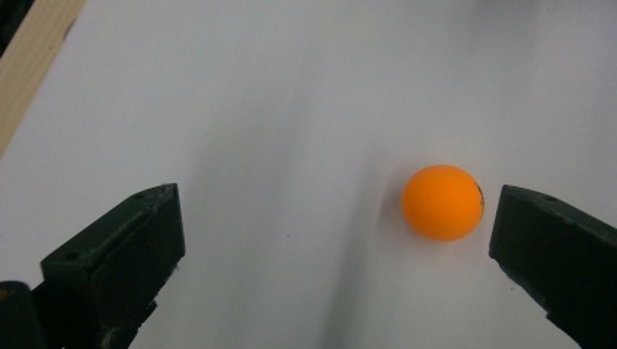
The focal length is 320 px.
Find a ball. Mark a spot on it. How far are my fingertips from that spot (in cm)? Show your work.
Where the fingertips would meet: pixel (335, 195), depth ≈ 11.4 cm
Ball: pixel (443, 201), depth ≈ 15.3 cm
Ahead = object depth - fingertip depth = 15.3 - 11.4 = 3.9 cm
Right of the fingertips ≈ 5.6 cm
Down from the fingertips ≈ 0.5 cm
Total distance = sqrt(ahead^2 + right^2 + down^2) = sqrt(3.9^2 + 5.6^2 + 0.5^2) = 6.8 cm
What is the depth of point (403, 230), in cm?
18.7
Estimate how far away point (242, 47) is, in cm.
24.6
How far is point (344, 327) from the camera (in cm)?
17.7
